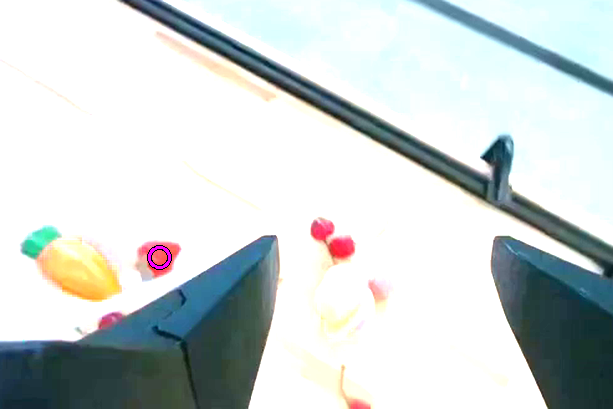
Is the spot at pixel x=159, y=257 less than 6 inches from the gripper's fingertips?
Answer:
no
